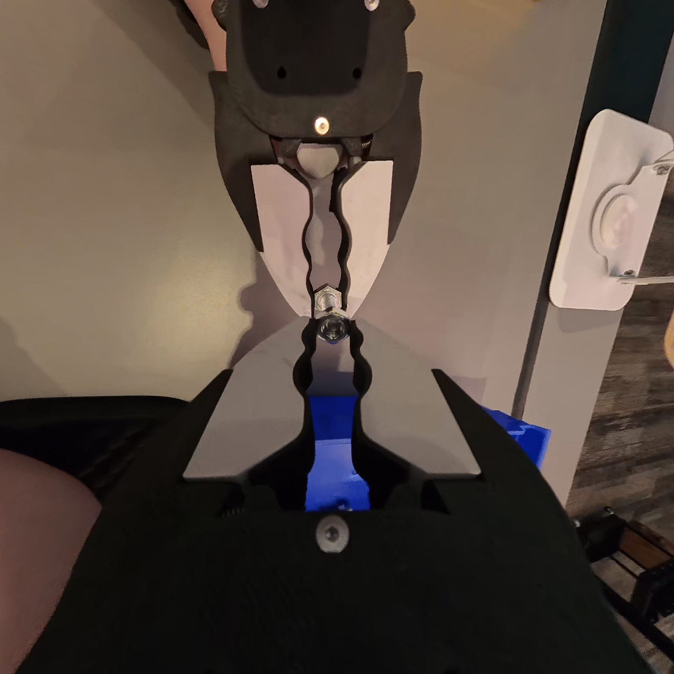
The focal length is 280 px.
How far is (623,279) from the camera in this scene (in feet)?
1.195

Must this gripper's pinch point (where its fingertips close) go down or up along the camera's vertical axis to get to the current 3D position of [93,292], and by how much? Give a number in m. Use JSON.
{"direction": "up", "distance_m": 0.028}

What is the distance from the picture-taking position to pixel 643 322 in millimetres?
1640

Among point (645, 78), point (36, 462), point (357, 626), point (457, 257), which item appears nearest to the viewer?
point (357, 626)

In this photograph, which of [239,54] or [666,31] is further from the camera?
[666,31]

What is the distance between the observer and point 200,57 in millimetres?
206

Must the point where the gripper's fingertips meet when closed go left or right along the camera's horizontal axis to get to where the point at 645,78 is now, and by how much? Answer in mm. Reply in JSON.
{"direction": "right", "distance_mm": 367}

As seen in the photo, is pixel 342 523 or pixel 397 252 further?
pixel 397 252

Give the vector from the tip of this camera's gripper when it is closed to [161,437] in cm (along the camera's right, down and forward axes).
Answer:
(-4.3, 3.2, -7.3)

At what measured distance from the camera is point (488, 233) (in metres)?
0.317

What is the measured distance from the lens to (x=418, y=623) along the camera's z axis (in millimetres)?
41

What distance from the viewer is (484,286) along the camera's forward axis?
0.332 m

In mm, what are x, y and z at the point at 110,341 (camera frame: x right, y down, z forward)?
(-183, 4, 229)

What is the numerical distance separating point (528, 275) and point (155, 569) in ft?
1.376

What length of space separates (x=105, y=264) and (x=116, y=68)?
0.436ft

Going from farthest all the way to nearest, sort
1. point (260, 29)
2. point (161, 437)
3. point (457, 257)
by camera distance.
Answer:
point (457, 257)
point (260, 29)
point (161, 437)

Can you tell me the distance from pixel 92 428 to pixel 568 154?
54.7 centimetres

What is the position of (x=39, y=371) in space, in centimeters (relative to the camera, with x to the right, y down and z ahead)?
(-22.9, 2.7, 21.8)

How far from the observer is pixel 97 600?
46mm

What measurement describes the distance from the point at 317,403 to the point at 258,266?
5.42 inches

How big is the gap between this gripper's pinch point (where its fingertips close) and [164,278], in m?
0.168

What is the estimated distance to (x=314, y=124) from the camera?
12.2 cm

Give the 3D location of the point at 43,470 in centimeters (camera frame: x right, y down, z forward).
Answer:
(-21.5, 9.8, 20.7)

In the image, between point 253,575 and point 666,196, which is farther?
point 666,196

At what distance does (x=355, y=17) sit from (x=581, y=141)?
1.220 feet

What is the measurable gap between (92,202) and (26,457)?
194 mm

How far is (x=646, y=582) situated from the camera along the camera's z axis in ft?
4.877
